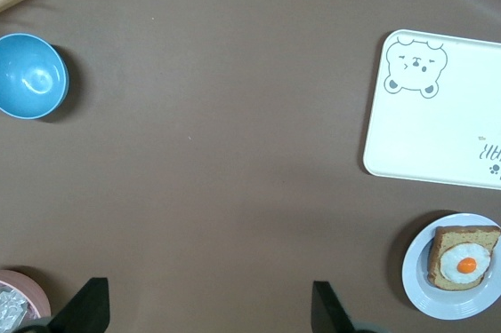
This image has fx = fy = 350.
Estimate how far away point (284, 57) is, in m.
0.616
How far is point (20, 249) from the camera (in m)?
0.650
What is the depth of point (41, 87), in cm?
59.3
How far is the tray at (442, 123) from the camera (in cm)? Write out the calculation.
Physical size ≈ 27.0 cm
Opposite edges: (438, 182), (454, 37)
Size in the image = √((454 − 438)² + (182 − 37)²) = 146 px
Distance = focal length × physical size / size in the image = 350 × 27.0 / 146 = 64.7 cm
